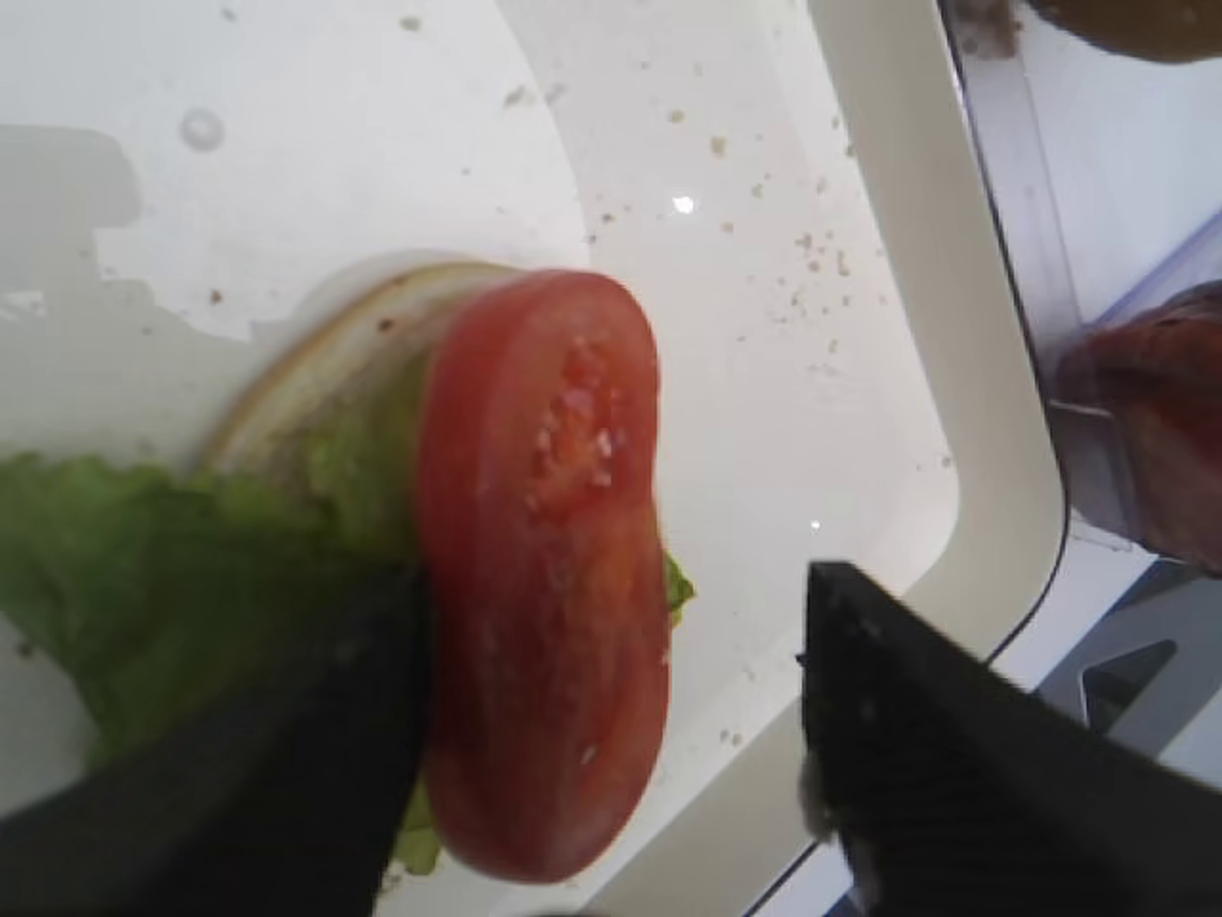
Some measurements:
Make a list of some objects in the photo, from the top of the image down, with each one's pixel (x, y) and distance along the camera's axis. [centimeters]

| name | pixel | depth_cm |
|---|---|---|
| clear plastic container | [1104, 178] | 25.1 |
| white tray | [188, 190] | 13.9 |
| round bread slice | [361, 350] | 14.3 |
| red tomato slice | [533, 480] | 12.3 |
| green lettuce leaf | [159, 595] | 13.0 |

